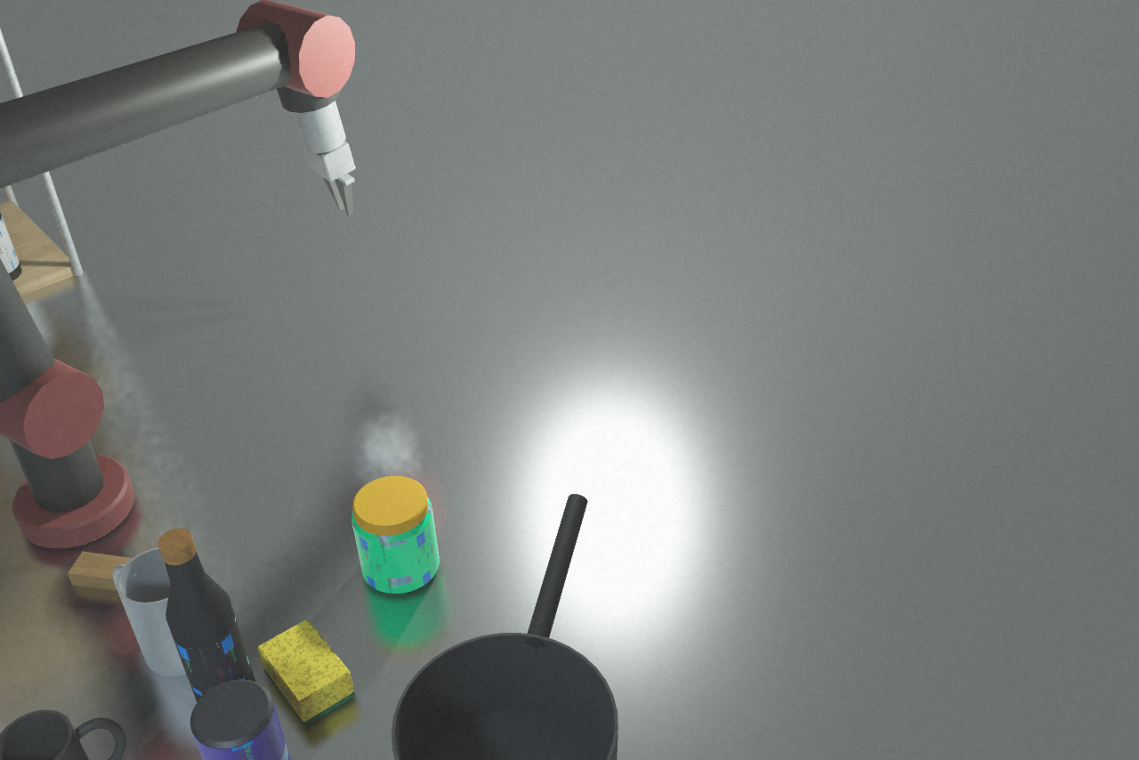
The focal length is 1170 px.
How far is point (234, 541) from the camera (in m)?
1.38
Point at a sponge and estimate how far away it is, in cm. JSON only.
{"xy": [306, 672], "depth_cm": 117.8}
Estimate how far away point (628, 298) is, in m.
1.75
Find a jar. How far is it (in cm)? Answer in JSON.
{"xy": [395, 534], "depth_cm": 124.8}
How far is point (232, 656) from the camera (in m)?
1.14
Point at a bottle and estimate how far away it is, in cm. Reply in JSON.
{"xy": [201, 618], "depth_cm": 109.4}
